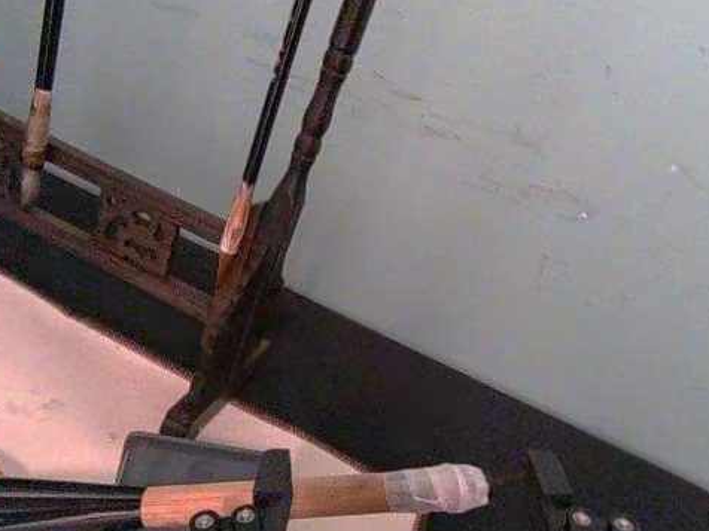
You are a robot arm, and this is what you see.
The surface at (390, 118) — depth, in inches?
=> 17 in.
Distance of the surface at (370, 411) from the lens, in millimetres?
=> 386 mm.
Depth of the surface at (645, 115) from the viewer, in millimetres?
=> 373 mm.
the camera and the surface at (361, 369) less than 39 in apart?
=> Yes.
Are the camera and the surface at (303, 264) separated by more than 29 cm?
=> Yes.
